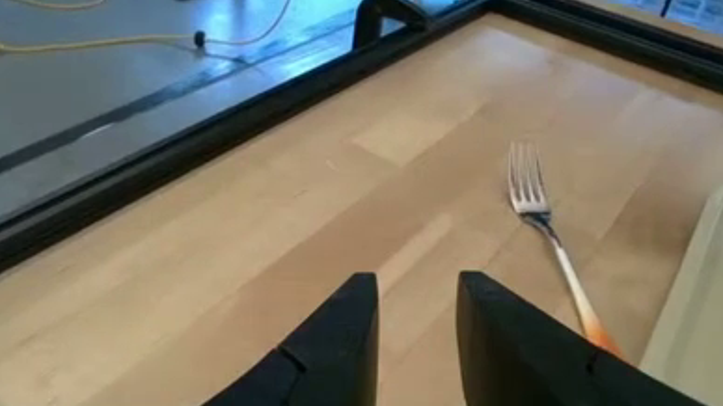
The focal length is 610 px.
[INFO] less depth (the spot at (x=433, y=125) vs the spot at (x=548, y=338)): The spot at (x=548, y=338)
[INFO] the spot at (x=207, y=358) distance from lens: 29 centimetres
[INFO] distance from camera to the spot at (x=187, y=36): 240 centimetres
[INFO] depth at the spot at (x=95, y=226): 35 centimetres
[INFO] distance camera to the spot at (x=327, y=244): 37 centimetres
[INFO] est. distance the spot at (x=207, y=358) to the spot at (x=548, y=338): 24 centimetres
